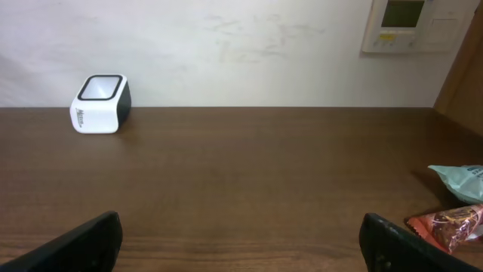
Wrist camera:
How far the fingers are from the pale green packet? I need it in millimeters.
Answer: 386 millimetres
